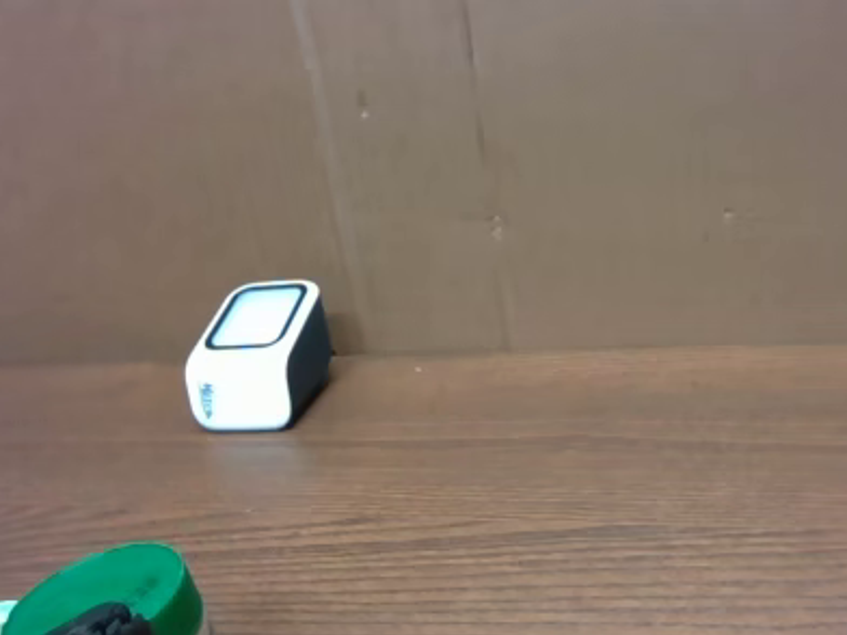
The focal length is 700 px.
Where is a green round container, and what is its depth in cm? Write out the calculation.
Pixel: (137, 575)
Endpoints: (30, 590), (201, 612)
Apparent size = √((201 − 30)² + (612 − 590)²) = 172 px
True size ≈ 6.9 cm
Depth = focal length × true size / apparent size = 700 × 6.9 / 172 = 28.1 cm
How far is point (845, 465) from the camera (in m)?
0.433
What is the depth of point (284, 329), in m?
0.572
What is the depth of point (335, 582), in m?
0.390
